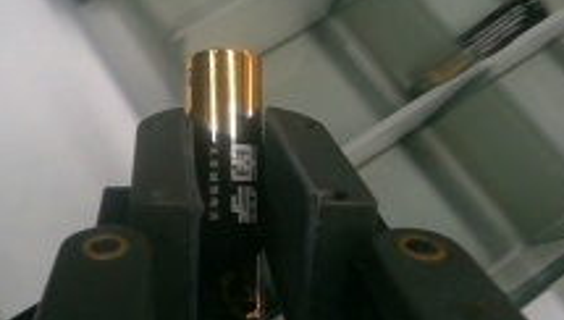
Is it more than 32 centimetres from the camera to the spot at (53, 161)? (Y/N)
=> N
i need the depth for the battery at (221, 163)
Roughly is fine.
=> 10 centimetres
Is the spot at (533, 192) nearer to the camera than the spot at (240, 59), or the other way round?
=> the spot at (240, 59)
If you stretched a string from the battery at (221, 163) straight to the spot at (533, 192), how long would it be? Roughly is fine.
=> 10 centimetres
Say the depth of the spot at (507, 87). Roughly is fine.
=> 20 centimetres
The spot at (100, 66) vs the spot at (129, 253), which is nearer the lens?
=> the spot at (129, 253)
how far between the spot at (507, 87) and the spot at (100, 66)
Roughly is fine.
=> 13 centimetres
